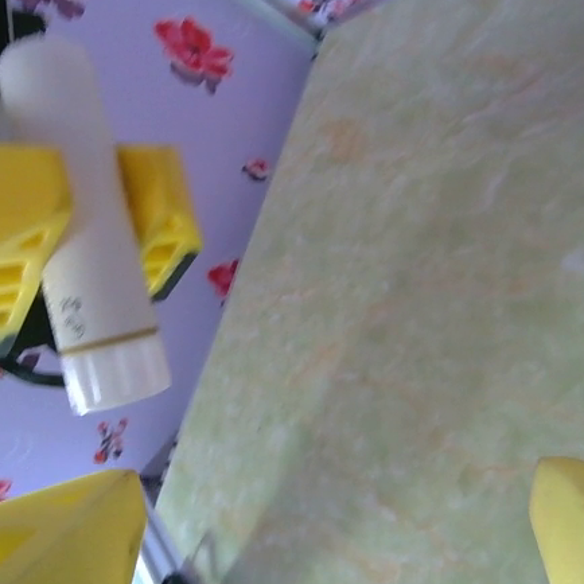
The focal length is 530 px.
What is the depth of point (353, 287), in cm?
50.5
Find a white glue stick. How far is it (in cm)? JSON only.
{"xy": [94, 287], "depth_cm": 12.7}
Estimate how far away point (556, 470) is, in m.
0.084
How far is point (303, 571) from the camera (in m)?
0.432
